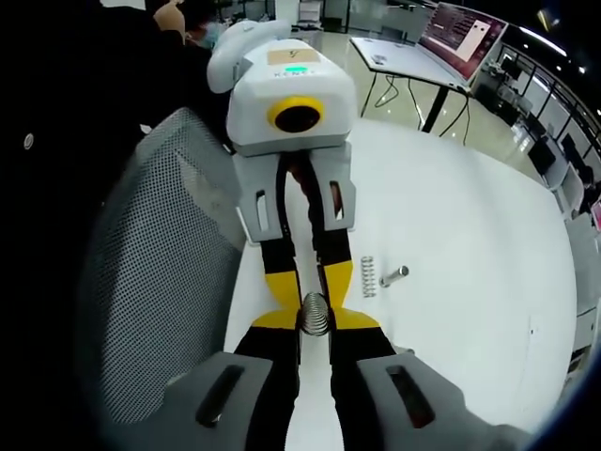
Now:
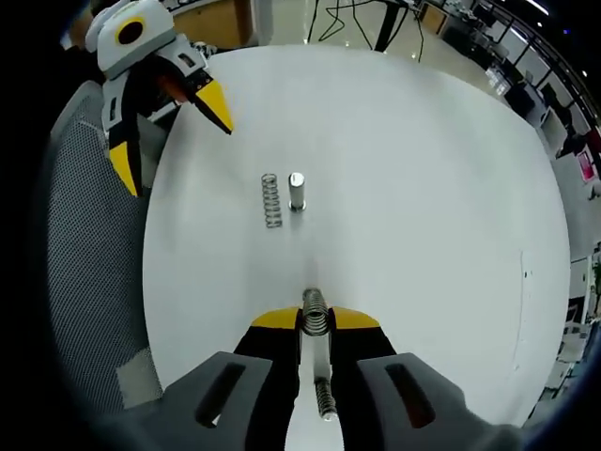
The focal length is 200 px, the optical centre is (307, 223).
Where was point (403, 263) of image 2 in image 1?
[447, 325]
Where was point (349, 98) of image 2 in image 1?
[419, 189]
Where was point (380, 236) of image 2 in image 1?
[436, 306]
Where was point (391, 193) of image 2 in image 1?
[445, 274]
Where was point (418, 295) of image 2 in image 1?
[454, 347]
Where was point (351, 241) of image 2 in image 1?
[418, 309]
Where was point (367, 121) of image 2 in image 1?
[432, 213]
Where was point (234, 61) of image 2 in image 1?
hidden
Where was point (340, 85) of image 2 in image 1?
[412, 175]
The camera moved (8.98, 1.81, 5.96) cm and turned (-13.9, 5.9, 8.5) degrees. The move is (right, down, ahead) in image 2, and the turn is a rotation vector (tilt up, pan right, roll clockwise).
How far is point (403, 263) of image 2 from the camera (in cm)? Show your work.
Same point in image 1: (447, 325)
Lens distortion: too large to triangulate
Depth ≈ 18.2 cm
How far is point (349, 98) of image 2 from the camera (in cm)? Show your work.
Same point in image 1: (419, 189)
Lens distortion: too large to triangulate
Depth ≈ 23.9 cm
